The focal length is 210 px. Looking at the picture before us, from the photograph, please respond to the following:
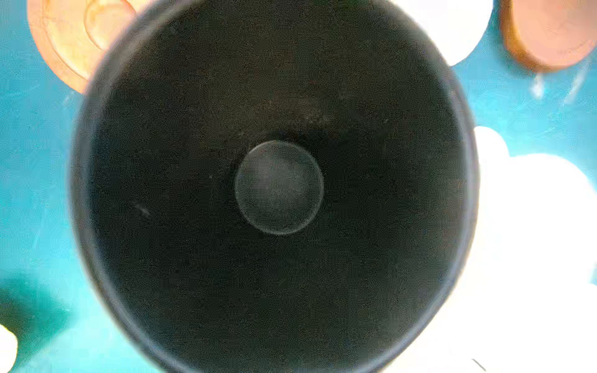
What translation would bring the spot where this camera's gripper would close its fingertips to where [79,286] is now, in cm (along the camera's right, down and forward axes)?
(-19.1, 1.6, 9.1)

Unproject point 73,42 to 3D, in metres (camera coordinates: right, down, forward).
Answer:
(-0.166, -0.115, 0.158)

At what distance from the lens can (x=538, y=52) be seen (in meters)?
0.20

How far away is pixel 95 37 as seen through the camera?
0.16m

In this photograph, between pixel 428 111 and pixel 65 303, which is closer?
pixel 428 111

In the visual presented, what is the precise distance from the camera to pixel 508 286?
0.23 metres

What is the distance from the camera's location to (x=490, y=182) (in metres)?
0.21

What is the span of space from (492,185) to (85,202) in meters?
0.30

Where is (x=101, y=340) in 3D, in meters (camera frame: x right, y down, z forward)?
(-0.178, 0.116, 0.191)

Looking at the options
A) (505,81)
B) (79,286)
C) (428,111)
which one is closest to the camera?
(428,111)

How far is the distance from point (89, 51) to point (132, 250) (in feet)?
0.63

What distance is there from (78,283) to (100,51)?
0.18 meters

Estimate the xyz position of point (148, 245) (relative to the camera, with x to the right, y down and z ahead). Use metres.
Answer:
(-0.046, 0.012, 0.065)

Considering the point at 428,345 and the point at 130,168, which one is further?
the point at 428,345

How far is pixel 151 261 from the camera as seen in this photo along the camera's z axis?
65mm

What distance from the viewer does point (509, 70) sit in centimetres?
20.6

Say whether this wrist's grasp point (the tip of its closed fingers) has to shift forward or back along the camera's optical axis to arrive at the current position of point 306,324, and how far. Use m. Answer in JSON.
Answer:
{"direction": "back", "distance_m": 0.020}

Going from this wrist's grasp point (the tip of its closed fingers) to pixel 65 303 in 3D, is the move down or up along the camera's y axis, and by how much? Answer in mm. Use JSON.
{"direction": "down", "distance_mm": 31}

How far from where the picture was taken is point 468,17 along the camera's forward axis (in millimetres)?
191

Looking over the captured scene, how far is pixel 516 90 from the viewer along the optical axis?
0.21 meters

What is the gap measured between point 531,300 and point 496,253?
75mm

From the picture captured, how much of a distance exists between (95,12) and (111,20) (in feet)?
0.04

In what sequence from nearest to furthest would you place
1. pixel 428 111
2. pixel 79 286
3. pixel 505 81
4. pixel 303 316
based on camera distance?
pixel 428 111 < pixel 303 316 < pixel 79 286 < pixel 505 81

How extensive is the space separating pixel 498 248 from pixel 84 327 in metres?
0.42

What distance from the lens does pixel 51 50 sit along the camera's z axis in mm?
156

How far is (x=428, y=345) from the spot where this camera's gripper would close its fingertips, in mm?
217
